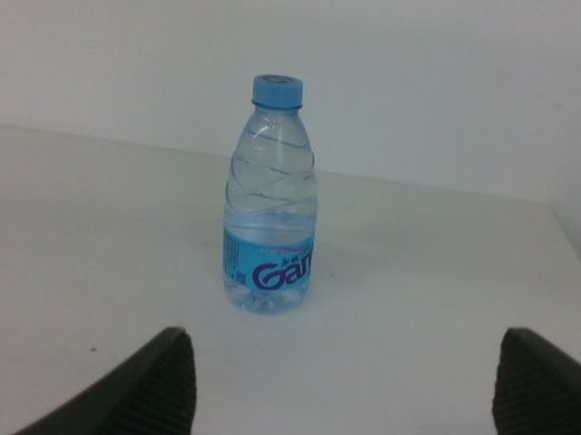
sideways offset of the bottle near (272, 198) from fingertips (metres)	left by 0.04
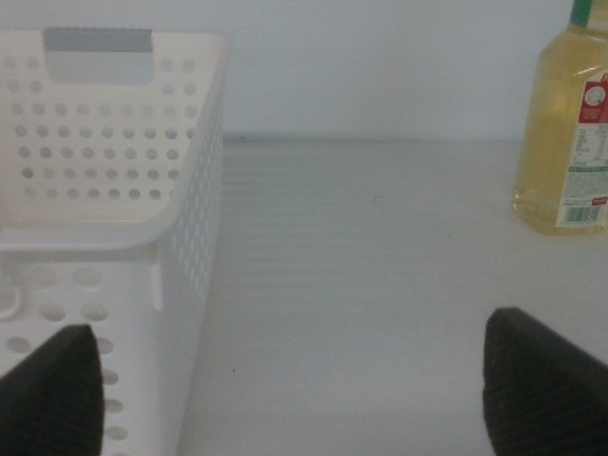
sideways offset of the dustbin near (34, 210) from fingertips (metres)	left by 0.18
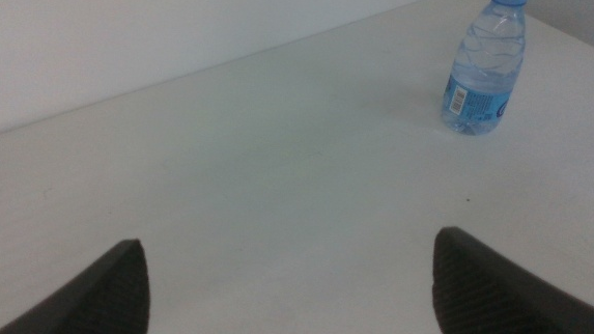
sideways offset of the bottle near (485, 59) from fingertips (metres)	right by 0.20
